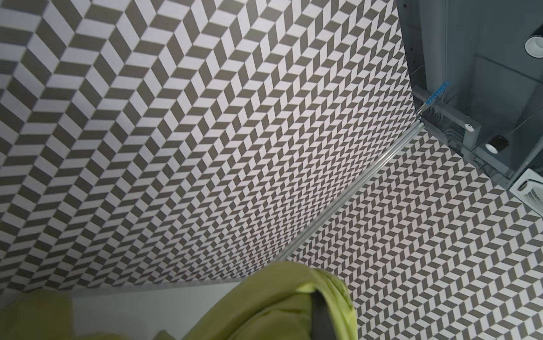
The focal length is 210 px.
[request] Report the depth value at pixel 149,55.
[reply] 34.0 cm.
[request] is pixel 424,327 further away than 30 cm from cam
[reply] Yes.
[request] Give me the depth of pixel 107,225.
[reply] 50.0 cm.
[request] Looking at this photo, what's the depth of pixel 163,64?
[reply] 35.2 cm.
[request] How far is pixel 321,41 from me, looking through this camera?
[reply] 41.7 cm.
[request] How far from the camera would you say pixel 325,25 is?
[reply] 40.1 cm.
